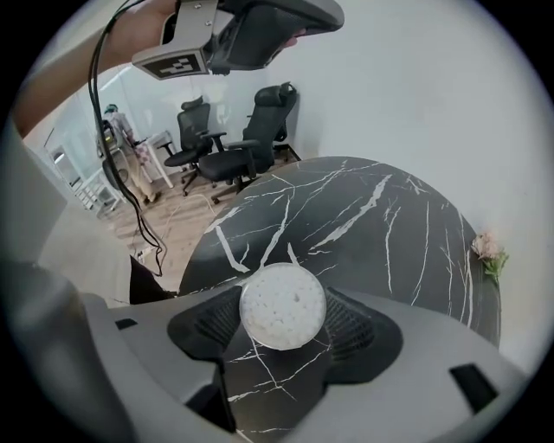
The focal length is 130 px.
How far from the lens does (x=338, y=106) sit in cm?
73.1

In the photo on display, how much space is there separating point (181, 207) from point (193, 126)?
1.024m

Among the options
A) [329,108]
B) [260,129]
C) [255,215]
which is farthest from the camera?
[260,129]

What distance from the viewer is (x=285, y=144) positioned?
2.110 meters

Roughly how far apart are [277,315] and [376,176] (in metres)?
0.486

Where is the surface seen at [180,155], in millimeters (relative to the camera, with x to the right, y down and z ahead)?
(-1169, -796, 1221)

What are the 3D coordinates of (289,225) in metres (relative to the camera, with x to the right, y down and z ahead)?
(0.018, 0.005, 0.256)

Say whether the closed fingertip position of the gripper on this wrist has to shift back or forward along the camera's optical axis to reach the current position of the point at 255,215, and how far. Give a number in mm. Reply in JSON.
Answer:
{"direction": "forward", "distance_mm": 164}

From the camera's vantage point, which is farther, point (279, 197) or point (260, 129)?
point (260, 129)

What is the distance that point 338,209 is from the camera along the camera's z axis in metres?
0.281

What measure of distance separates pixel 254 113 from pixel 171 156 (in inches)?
43.59

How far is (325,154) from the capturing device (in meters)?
1.141

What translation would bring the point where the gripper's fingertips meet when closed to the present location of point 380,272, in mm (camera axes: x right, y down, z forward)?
(184, 35, 84)

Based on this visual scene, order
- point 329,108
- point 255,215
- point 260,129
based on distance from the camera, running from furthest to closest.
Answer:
point 260,129
point 329,108
point 255,215

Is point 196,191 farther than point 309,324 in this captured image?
Yes

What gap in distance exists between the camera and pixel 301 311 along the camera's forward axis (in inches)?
2.96

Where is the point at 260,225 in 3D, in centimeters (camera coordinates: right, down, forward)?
(-3.7, 0.5, 25.4)

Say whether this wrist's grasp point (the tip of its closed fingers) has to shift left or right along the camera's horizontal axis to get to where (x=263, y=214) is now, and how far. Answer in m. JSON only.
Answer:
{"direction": "left", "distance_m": 0.028}

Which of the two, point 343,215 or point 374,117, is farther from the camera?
point 374,117

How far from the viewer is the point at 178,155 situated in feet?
4.028

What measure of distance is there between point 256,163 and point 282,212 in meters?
0.911

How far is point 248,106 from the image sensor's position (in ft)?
5.248

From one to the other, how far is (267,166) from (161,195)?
177.0 cm

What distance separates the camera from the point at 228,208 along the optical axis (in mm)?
282

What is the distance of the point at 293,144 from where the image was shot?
6.560 ft

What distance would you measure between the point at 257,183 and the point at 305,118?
5.115 feet

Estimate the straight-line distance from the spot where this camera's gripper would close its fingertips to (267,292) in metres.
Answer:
0.027
